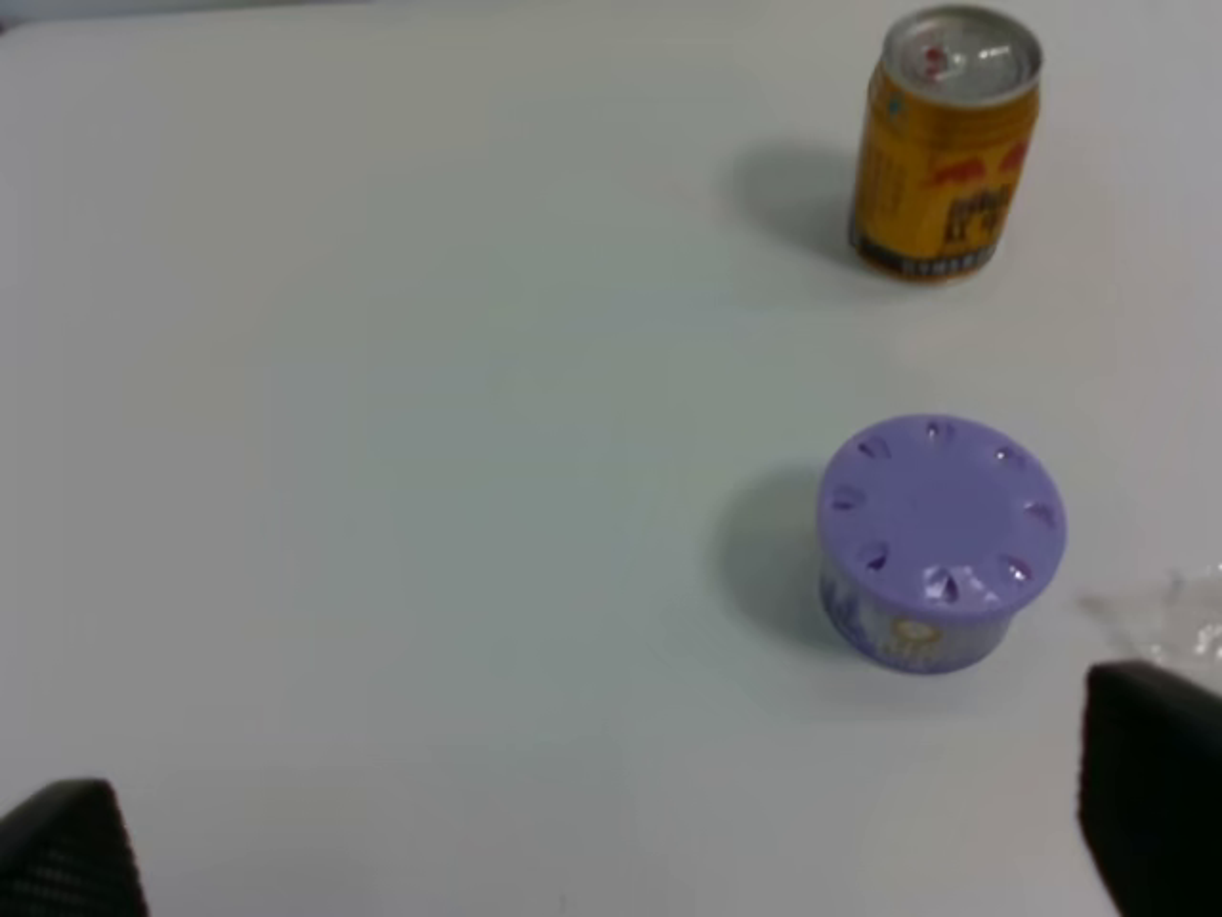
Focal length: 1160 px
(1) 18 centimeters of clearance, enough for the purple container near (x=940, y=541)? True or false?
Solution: true
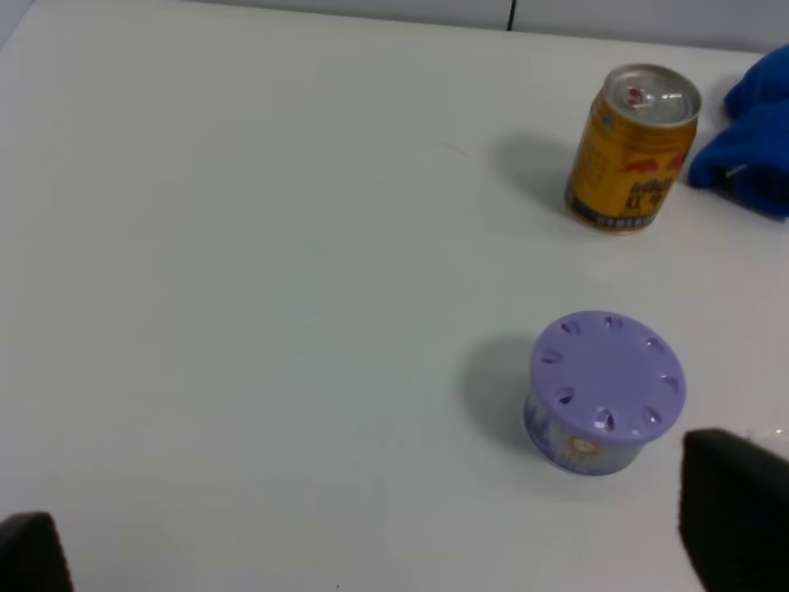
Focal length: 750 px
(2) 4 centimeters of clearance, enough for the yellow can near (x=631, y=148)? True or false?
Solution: false
